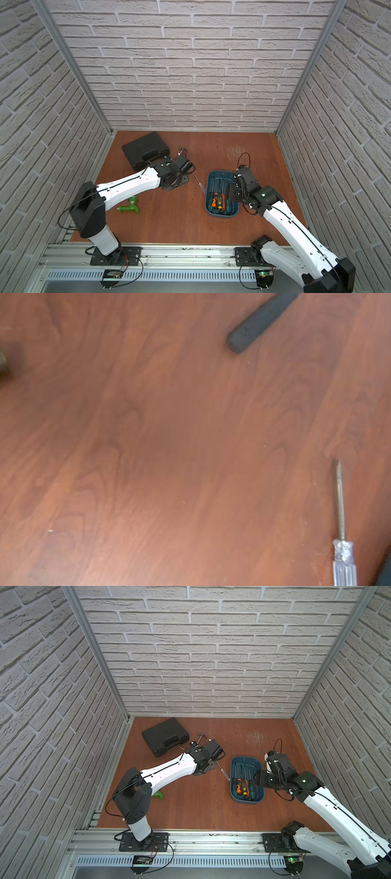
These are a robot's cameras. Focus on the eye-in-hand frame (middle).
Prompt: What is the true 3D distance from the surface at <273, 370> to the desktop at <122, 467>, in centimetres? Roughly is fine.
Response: 17 centimetres

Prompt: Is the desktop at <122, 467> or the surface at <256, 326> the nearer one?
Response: the desktop at <122, 467>

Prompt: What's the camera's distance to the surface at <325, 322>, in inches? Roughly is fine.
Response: 11 inches

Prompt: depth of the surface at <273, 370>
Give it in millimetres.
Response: 267 millimetres

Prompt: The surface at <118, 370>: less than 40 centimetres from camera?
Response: yes

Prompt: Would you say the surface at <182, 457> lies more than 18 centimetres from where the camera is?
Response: yes

